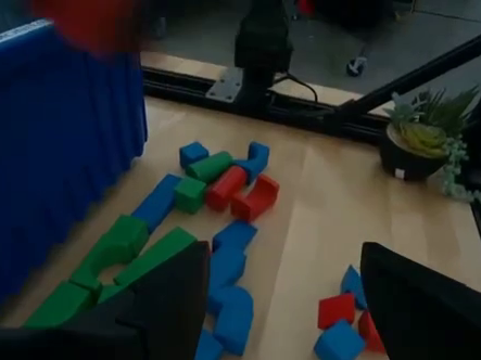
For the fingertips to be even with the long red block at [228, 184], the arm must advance 32.3 cm.
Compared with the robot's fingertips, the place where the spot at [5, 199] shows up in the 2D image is higher.
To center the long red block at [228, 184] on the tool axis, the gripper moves 4.7 cm to the left and 7.9 cm down.
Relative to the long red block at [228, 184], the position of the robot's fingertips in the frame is lower.
